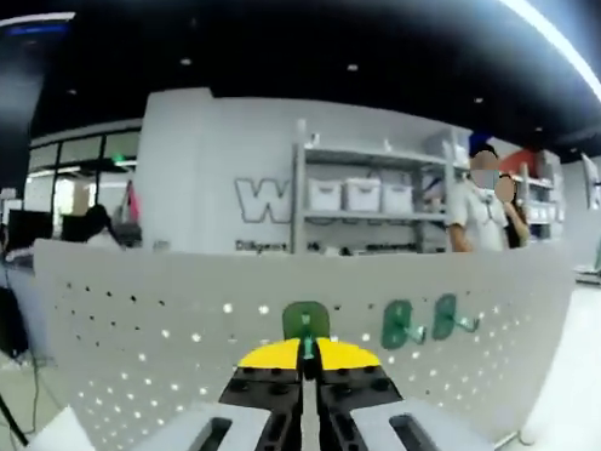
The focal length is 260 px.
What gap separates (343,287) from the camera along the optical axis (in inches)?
7.07

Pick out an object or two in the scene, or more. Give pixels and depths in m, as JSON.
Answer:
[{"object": "white board", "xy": [156, 336], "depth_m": 0.165}, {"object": "green hook", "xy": [305, 320], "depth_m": 0.125}]

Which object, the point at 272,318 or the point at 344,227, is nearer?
the point at 272,318

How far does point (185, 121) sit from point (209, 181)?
0.729m

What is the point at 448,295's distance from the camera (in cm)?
19.0

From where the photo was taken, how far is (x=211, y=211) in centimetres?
256.7

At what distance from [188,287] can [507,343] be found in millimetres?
335

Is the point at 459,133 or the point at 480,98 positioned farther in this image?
the point at 459,133

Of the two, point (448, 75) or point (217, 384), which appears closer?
point (217, 384)

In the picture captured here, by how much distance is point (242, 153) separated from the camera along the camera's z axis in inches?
102.82

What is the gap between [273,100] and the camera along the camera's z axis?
2.652 meters

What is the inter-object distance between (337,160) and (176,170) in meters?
1.657

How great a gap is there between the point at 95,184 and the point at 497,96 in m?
5.595

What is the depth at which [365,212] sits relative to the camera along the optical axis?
6.979ft

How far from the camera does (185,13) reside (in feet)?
4.722

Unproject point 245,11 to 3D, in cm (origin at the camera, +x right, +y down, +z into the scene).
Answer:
(-45.8, -172.9, 152.2)

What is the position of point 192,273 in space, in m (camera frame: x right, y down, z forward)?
(-0.076, 0.034, 0.168)

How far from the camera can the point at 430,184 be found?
9.223 feet
